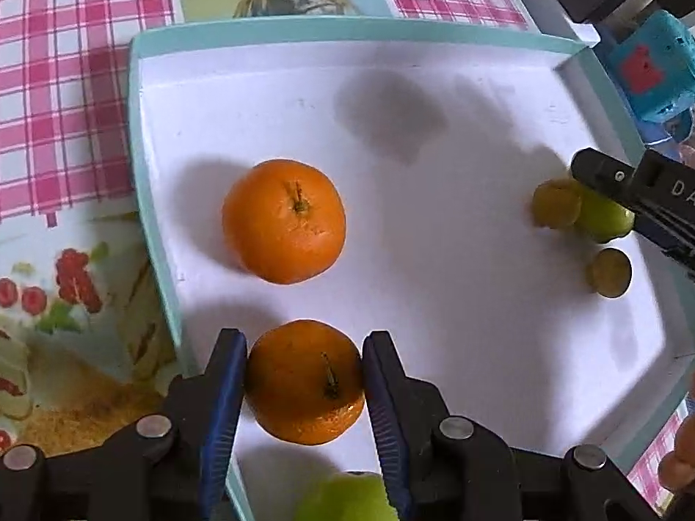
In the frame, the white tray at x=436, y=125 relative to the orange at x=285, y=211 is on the right.
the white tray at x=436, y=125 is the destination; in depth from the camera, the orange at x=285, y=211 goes farther
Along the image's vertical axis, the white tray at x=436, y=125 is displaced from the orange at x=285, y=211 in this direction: up.
